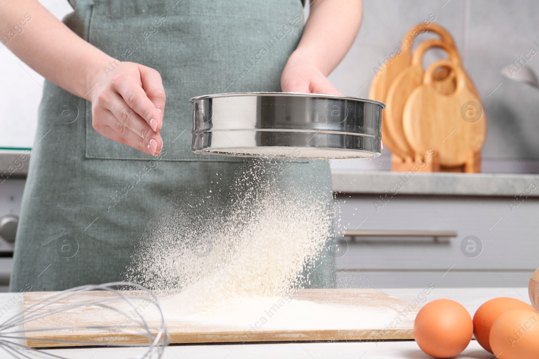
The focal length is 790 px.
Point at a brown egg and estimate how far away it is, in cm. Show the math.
Location: (492, 316)
Opposite edges: (474, 334), (513, 298)
Size in the image = sqrt((513 - 474)**2 + (334 - 298)**2) = 53 px
True size ~ 4.8 cm
Depth = focal length * true size / size in the image = 790 * 4.8 / 53 = 71.5 cm
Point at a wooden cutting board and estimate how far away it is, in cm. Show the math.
Location: (277, 321)
Opposite edges: (27, 326), (415, 316)
Size in the image = sqrt((415 - 27)**2 + (326 - 316)**2) = 388 px
True size ~ 39.4 cm
Depth = focal length * true size / size in the image = 790 * 39.4 / 388 = 80.2 cm
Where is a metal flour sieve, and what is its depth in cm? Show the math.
Location: (286, 126)
Opposite edges: (194, 122), (380, 127)
Size in the image = sqrt((380 - 194)**2 + (127 - 122)**2) = 186 px
True size ~ 17.6 cm
Depth = focal length * true size / size in the image = 790 * 17.6 / 186 = 74.8 cm
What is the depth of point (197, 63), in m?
1.095
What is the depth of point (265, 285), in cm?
93.6
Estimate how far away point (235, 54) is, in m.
1.106
